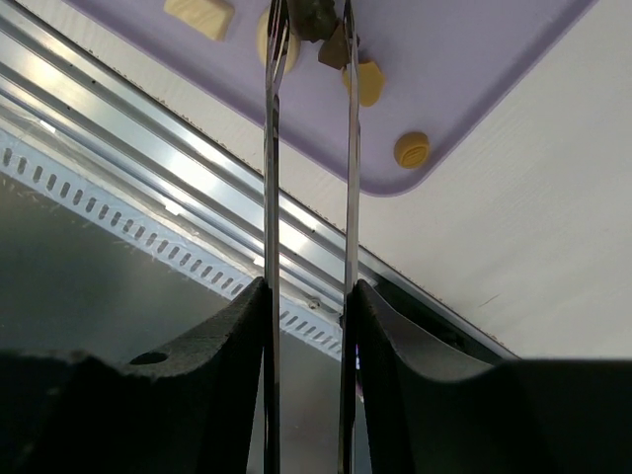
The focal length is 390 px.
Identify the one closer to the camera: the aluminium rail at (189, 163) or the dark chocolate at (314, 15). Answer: Closer: the dark chocolate
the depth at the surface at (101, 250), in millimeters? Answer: It's roughly 346 mm from the lens.
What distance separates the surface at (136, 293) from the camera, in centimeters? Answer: Around 37.7 cm.
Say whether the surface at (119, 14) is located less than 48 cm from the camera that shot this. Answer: yes
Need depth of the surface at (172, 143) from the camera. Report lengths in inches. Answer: 11.2 in, roughly.
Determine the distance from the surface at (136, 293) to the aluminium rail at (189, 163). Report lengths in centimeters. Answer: Somewhere around 16.1 cm.
